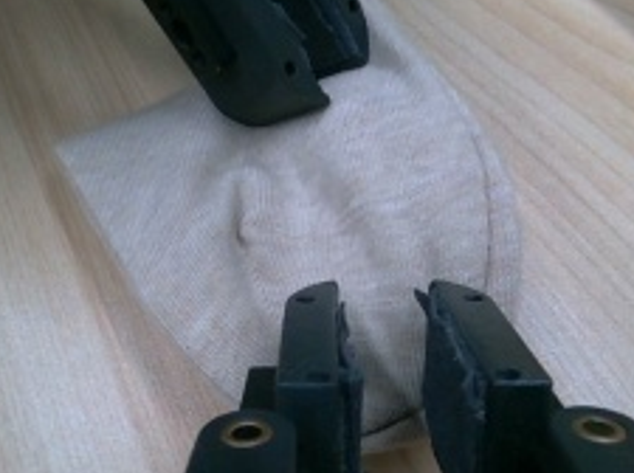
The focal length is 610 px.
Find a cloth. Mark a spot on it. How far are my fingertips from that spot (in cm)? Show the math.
Where the fingertips would meet: pixel (380, 328), depth ≈ 11.2 cm
Cloth: pixel (356, 195), depth ≈ 10.2 cm
Ahead = object depth - fingertip depth = 10.2 - 11.2 = -1.0 cm
Right of the fingertips ≈ -0.5 cm
Down from the fingertips ≈ -2.3 cm
Distance = √(ahead² + right² + down²) = √((-1.0)² + (-0.5)² + (-2.3)²) = 2.6 cm
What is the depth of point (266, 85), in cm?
12.1
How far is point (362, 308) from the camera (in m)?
0.097
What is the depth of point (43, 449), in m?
0.117
